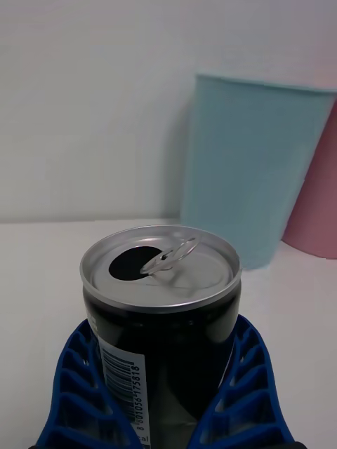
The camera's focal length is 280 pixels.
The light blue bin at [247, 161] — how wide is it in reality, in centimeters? 13.8
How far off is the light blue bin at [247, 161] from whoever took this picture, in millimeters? 293
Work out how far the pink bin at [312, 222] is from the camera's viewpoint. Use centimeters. 39.6
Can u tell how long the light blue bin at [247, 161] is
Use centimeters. 21.6
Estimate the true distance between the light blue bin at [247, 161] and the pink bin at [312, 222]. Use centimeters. 17.3
